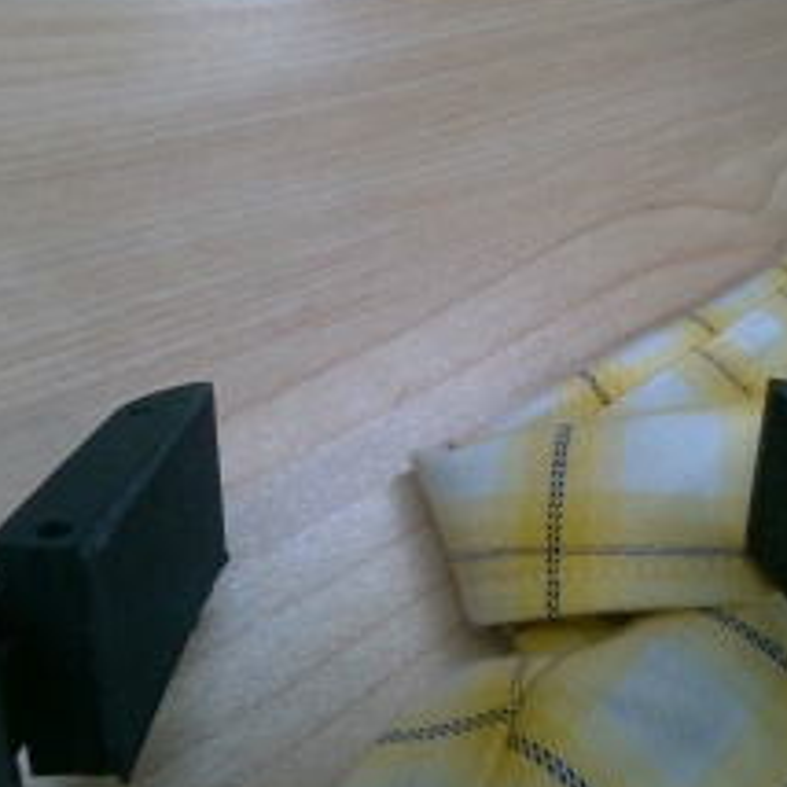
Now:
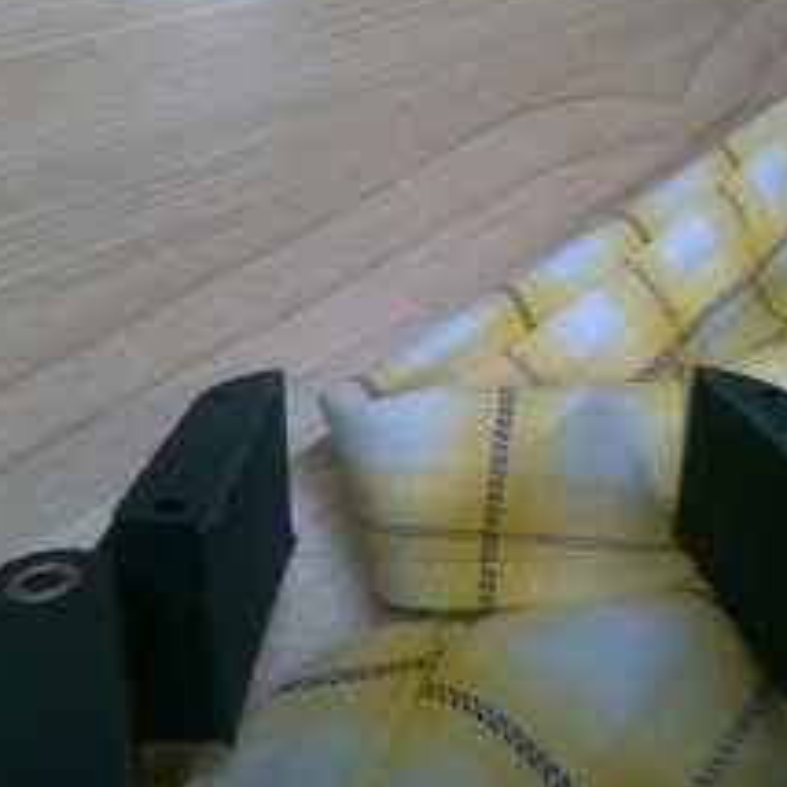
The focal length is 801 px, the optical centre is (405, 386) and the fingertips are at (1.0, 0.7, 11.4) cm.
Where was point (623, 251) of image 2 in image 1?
[692, 341]
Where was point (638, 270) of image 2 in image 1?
[708, 355]
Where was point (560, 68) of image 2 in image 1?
[653, 174]
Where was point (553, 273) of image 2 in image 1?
[625, 360]
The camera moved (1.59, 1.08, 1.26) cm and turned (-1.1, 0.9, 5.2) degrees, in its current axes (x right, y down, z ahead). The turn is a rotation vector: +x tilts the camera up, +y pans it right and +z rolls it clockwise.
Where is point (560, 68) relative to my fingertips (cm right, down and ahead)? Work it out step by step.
Match in image 1: (653, 174)
Lens distortion: small
With the camera's turn undone = (653, 174) rotated by (1.1, -0.9, -5.2) degrees = (620, 137)
Shift in y = 137 − 68 = 69 px
Pixels from centre = 137 − 386 = -249 px
Depth = (focal length × move down − pixels from centre × move ahead) / shift = (801 × 1.08 − (-249) × 1.26) / 69 = (865.08 − (-313.74)) / 69 = 1178.82 / 69 = 17.1 cm
Right of the camera = (x − centre x) × depth / focal length = (560 − 405) × 17.1 / 801 = 3.3 cm
Down from the camera = (y − centre y) × depth / focal length = (68 − 386) × 17.1 / 801 = -6.8 cm
Offset = (right, down, depth) − fingertips = (3.3, -6.8, 17.1) − (1.0, 0.7, 11.4) = (2.3, -7.5, 5.7) cm
Between the fingers? no
